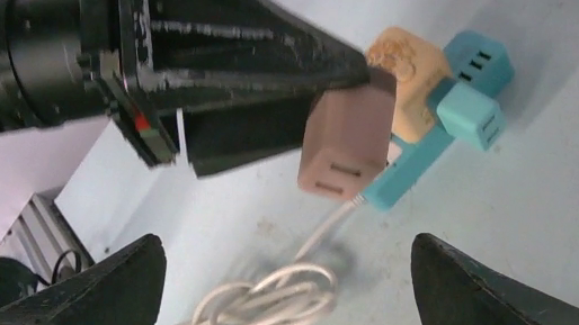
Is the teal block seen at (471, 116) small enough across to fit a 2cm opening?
no
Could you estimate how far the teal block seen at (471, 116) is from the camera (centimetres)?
approx. 31.4cm
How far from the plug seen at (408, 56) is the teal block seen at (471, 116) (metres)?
approx. 0.061m
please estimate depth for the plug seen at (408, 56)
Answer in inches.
approx. 13.2in
